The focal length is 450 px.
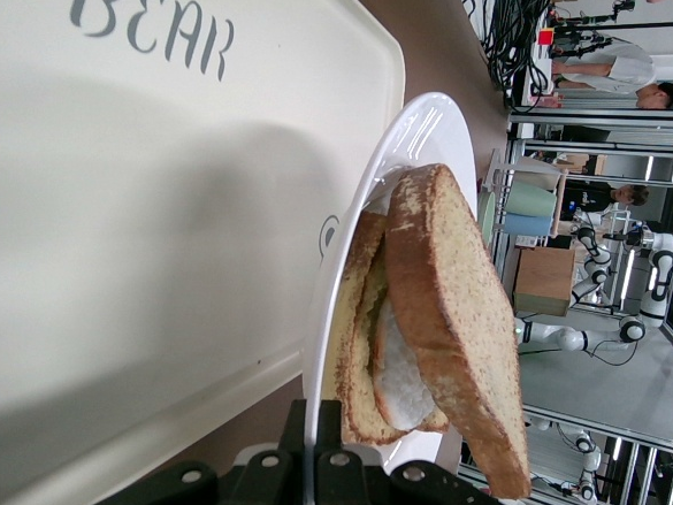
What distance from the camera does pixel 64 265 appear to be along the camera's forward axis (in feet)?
0.53

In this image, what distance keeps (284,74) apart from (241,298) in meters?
0.14

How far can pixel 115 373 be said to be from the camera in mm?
187

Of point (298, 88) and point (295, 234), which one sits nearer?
point (298, 88)

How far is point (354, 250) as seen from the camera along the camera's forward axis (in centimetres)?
18.0

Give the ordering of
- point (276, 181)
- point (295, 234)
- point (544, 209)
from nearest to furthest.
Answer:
point (276, 181)
point (295, 234)
point (544, 209)

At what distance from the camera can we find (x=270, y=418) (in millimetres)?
312

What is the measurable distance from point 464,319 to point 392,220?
4.7 cm

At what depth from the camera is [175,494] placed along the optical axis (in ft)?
0.33

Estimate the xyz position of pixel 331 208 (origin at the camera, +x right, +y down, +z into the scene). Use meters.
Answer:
(-0.003, -0.034, 0.345)

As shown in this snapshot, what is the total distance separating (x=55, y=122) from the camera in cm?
15.2

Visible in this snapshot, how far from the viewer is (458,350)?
0.523 feet

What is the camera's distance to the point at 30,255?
150mm

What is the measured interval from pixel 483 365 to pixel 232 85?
0.586 feet

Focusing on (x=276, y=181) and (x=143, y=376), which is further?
(x=276, y=181)

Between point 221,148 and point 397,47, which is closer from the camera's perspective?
point 221,148

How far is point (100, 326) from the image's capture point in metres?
0.18

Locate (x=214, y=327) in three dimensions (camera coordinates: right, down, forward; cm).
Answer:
(-6.6, 4.0, 24.1)

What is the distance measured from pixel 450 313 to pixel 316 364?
0.06 meters

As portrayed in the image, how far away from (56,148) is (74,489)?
0.13 m

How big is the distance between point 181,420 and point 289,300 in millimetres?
107

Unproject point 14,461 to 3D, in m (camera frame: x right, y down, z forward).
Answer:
(-0.112, 0.073, 0.155)

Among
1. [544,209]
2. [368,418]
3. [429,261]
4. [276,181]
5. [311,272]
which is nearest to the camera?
[429,261]
